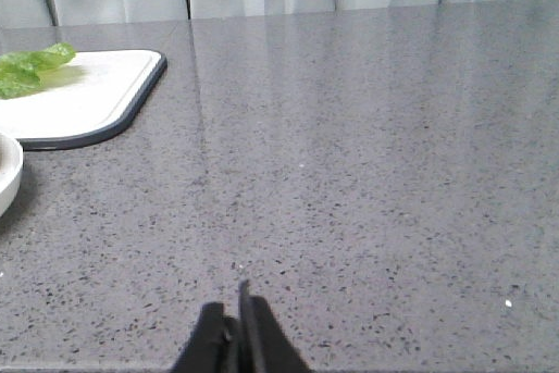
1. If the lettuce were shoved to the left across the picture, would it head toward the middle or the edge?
the edge
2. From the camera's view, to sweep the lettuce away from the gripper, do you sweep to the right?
no
